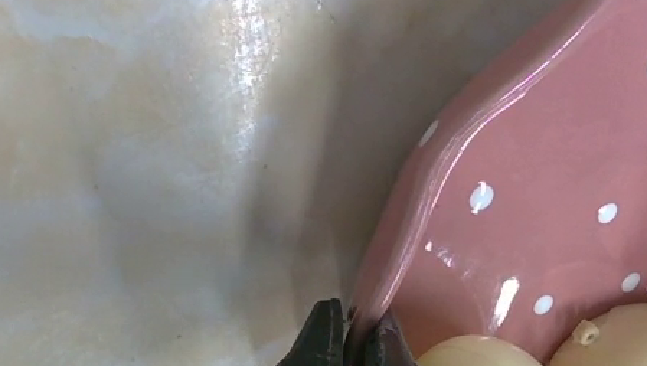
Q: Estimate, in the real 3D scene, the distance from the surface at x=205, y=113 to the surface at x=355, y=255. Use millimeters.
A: about 57mm
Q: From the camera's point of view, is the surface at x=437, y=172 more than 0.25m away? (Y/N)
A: N
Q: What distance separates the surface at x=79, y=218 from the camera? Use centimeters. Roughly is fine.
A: about 12cm
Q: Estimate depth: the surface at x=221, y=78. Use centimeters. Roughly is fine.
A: about 13cm
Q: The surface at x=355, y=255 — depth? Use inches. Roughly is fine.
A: about 6in
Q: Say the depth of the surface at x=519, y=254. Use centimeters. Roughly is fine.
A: about 16cm
